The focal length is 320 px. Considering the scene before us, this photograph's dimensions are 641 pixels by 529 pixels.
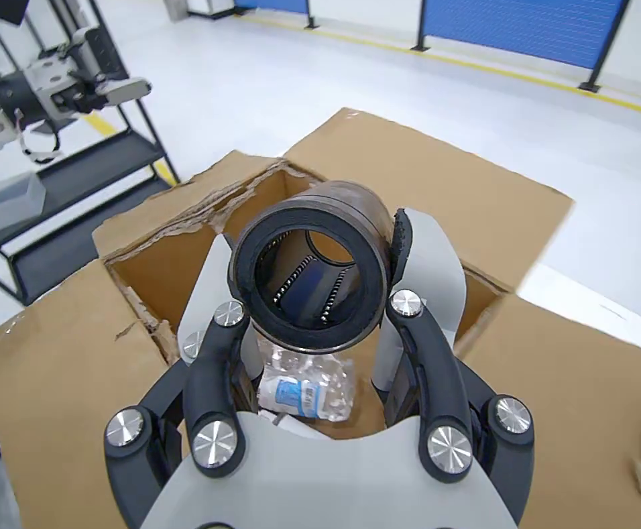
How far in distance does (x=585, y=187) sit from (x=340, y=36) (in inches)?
111.00

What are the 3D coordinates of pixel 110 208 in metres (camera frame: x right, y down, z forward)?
(-1.015, -0.266, 1.574)

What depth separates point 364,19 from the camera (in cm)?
291.5

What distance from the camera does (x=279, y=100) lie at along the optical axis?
231.7cm

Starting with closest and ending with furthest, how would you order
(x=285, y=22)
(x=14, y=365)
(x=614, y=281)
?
(x=14, y=365) < (x=614, y=281) < (x=285, y=22)

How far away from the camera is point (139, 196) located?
5.411 feet

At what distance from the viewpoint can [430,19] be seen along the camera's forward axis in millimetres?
2498

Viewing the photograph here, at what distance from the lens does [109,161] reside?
1284mm

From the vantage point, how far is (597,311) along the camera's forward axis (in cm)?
39.6

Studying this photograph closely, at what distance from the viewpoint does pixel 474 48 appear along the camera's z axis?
98.87 inches

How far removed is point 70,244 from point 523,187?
163.4 cm

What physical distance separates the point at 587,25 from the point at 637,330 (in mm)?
2662

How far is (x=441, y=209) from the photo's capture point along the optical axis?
1.003 ft

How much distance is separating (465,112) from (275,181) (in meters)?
2.102

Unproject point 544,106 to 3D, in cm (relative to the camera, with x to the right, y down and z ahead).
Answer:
(153.2, -107.8, 193.3)

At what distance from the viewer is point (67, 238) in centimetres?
138.3

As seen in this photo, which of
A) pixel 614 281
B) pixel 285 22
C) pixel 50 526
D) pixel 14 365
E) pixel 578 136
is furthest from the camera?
pixel 285 22

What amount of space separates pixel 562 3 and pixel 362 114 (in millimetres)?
2672

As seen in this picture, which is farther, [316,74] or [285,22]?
[285,22]

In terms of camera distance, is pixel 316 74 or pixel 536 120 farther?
pixel 316 74

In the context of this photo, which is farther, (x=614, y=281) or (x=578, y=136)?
(x=578, y=136)

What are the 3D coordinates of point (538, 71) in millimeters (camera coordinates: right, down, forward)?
(1762, -1560, 2243)

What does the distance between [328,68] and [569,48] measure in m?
1.910
